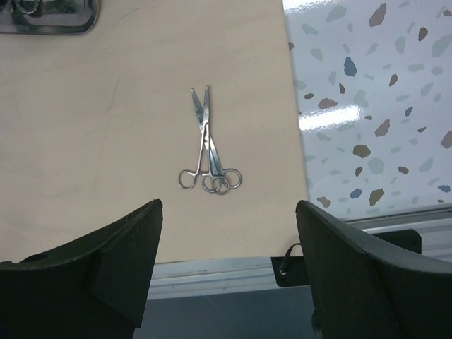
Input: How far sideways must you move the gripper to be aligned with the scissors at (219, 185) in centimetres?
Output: Left: 1.5 centimeters.
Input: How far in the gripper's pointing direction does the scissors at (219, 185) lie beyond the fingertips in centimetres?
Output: 14.5 centimeters.
